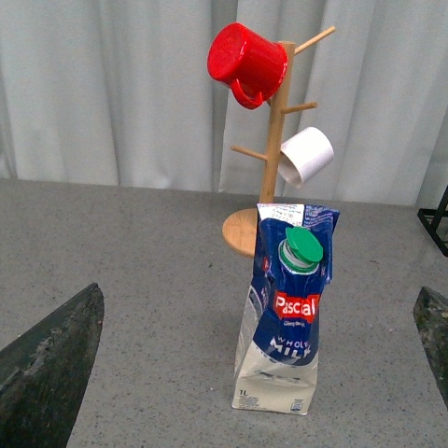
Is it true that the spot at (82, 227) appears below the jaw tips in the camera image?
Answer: no
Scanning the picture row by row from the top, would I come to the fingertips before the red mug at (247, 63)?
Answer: no
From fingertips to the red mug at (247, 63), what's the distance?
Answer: 37.0 cm
